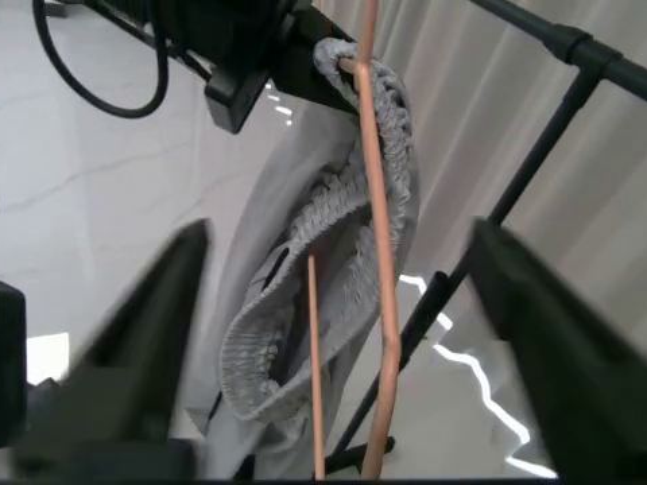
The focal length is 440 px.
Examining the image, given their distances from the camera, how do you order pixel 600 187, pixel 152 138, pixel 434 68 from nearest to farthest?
1. pixel 600 187
2. pixel 434 68
3. pixel 152 138

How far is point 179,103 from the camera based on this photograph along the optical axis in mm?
2447

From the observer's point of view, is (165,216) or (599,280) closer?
(599,280)

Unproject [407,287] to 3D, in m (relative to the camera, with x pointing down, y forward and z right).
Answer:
(0.182, 1.770, 0.337)

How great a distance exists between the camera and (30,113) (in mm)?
1974

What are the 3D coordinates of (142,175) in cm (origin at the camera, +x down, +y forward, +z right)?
(-29.5, 188.8, -80.2)

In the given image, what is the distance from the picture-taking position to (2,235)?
1.434m

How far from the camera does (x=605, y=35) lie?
1.026 m

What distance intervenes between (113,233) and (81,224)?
122 millimetres

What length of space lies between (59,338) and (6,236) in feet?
1.568

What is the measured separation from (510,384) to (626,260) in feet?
1.829

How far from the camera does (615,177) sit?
1.082 m

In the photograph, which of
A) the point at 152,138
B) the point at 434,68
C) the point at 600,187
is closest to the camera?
the point at 600,187

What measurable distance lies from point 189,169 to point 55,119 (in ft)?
2.234

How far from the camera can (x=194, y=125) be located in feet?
7.591

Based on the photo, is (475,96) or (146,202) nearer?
(475,96)

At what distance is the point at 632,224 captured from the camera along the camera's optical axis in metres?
1.061

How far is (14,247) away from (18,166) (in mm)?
471

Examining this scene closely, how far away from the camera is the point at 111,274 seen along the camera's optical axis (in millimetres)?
1473

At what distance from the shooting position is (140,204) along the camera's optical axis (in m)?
1.763

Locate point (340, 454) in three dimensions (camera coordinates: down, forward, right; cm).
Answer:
(57.0, 116.5, 4.4)

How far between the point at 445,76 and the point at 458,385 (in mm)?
1060

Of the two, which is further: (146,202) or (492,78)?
(146,202)
